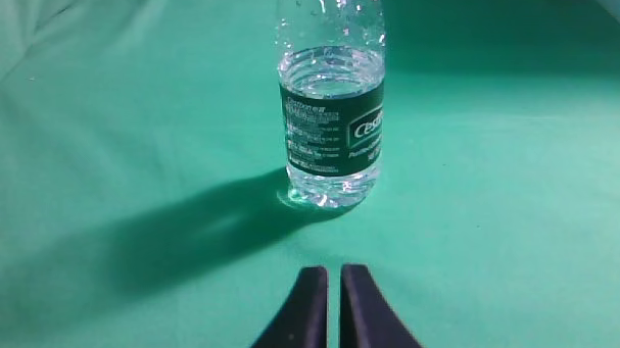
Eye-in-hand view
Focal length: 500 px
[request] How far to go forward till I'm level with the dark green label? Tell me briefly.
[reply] 16.7 cm ahead.
